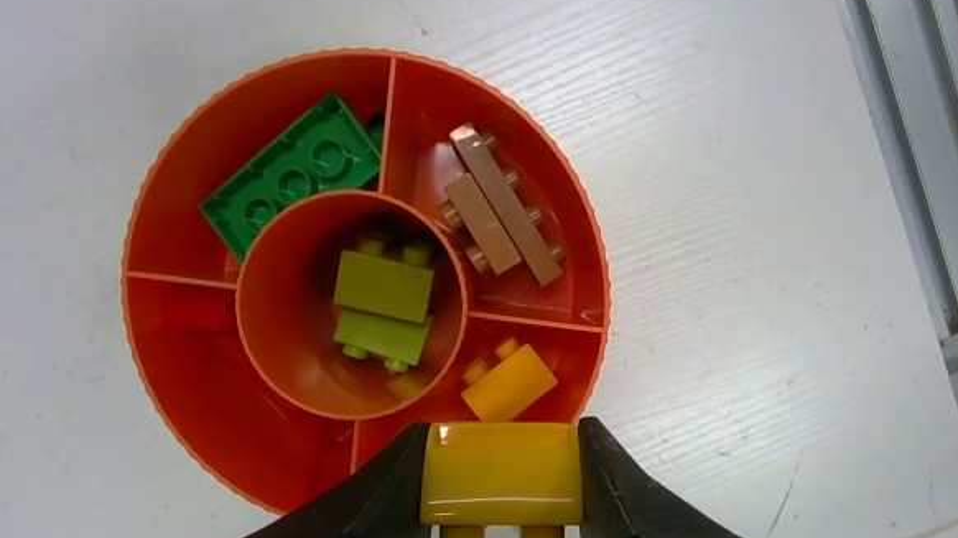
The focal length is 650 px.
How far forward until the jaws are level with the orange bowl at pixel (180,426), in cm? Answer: 3.0 centimeters.
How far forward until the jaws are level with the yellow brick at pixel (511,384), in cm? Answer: 6.3 centimeters.
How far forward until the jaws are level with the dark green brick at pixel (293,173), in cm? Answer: 11.0 centimeters.
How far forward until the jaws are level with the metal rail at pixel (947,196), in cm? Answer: 18.1 centimeters.
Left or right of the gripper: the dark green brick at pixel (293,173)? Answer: Left.
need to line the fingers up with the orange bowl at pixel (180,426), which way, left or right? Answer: Left.
